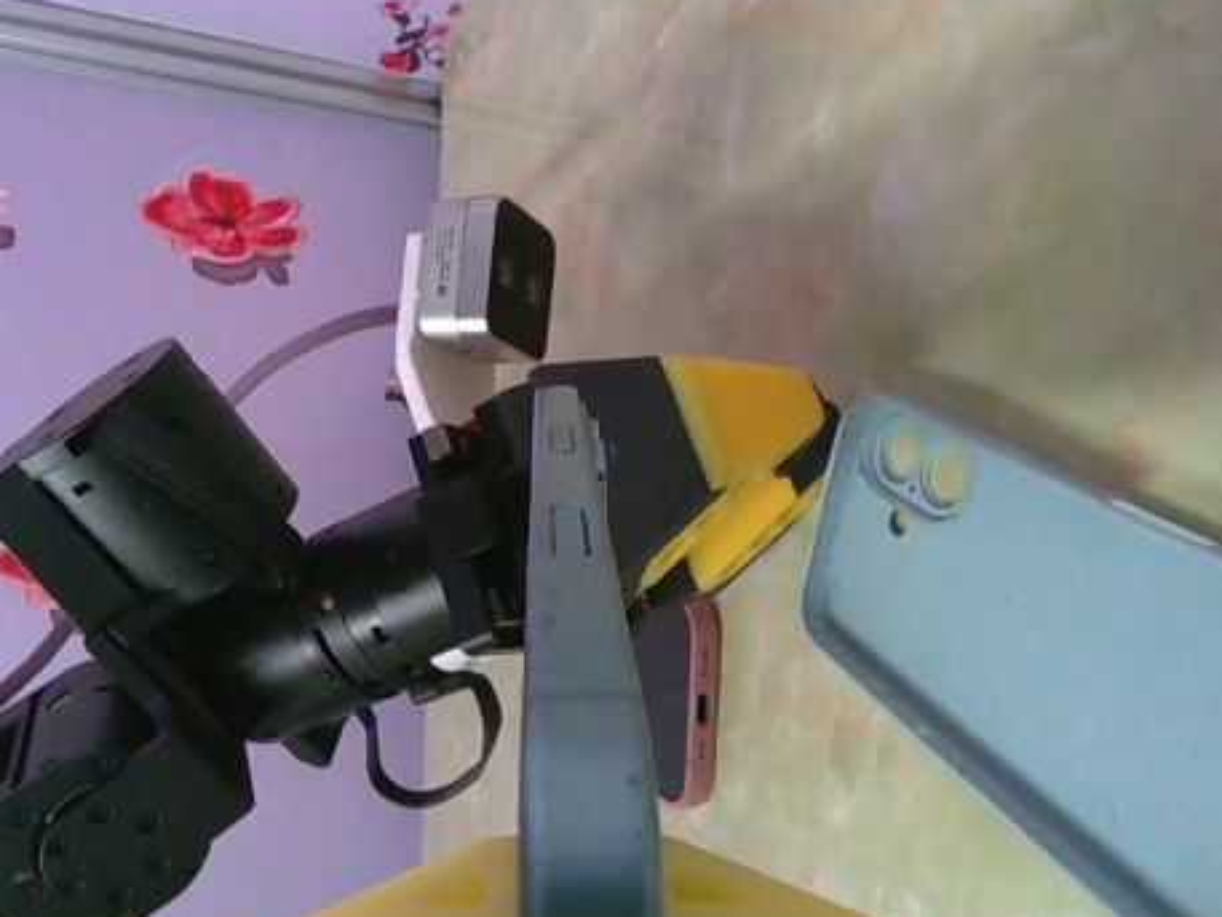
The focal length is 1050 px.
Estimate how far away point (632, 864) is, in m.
0.061
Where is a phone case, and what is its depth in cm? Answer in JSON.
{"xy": [1183, 715], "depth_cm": 20.0}
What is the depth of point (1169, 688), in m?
0.202
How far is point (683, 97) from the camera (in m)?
0.408
